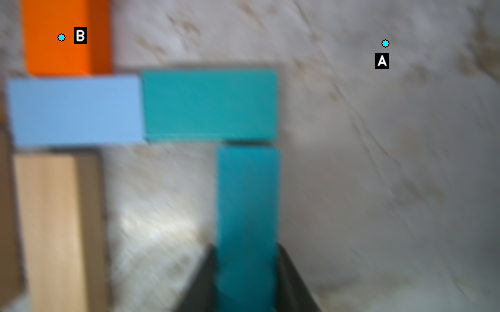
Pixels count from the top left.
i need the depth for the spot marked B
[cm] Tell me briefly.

7.7cm or so.

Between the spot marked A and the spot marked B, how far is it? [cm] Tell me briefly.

Looks like 15.4cm.

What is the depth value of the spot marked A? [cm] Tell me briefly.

9.0cm or so.

